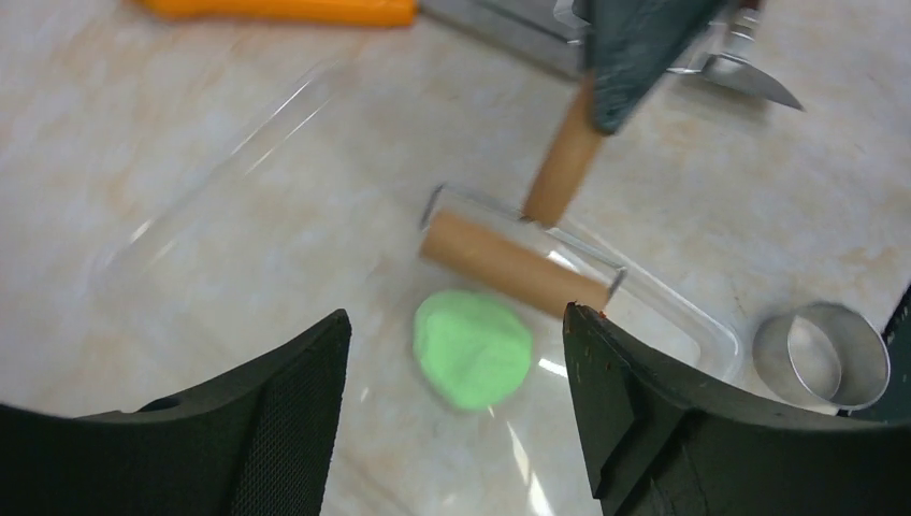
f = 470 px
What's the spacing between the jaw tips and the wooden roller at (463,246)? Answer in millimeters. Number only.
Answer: 99
